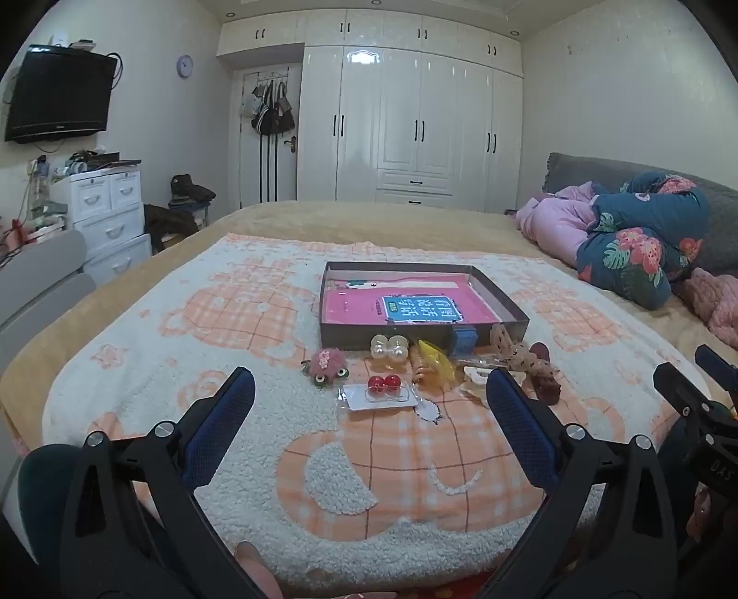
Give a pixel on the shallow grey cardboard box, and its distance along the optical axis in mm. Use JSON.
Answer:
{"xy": [480, 286], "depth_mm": 531}

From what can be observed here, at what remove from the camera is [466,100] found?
231.3cm

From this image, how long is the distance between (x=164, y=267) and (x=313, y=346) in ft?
1.575

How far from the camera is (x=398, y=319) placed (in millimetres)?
428

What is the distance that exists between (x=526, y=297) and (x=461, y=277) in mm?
146

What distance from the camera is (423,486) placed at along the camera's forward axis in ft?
0.596

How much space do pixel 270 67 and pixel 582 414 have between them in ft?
12.675

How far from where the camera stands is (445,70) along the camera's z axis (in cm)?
217.2

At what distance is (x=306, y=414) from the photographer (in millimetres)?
243

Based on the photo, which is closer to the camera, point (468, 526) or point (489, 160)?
point (468, 526)

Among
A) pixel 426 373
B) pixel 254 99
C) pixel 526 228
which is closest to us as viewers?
pixel 426 373

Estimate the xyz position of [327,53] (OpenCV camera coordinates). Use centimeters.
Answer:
(-41.3, -240.0, 206.4)

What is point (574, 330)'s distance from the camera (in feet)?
1.341

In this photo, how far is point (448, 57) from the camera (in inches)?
82.86

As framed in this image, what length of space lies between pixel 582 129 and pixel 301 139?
8.534 ft

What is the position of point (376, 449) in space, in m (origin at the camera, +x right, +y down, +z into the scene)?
(0.007, 0.131, 0.215)

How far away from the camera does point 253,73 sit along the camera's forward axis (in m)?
2.463

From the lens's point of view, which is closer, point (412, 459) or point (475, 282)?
point (412, 459)
